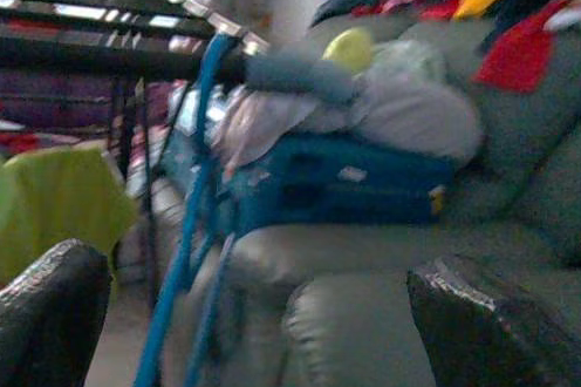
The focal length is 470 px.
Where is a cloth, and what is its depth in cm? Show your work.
Pixel: (515, 65)
Endpoints: (507, 32), (549, 57)
Size in the image = √((549 − 507)² + (57 − 32)²) = 49 px
Actual size ≈ 9.2 cm
Distance = focal length × actual size / size in the image = 470 × 9.2 / 49 = 88.2 cm
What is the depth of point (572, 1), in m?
0.908
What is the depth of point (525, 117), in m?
0.897
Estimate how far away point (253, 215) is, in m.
0.798
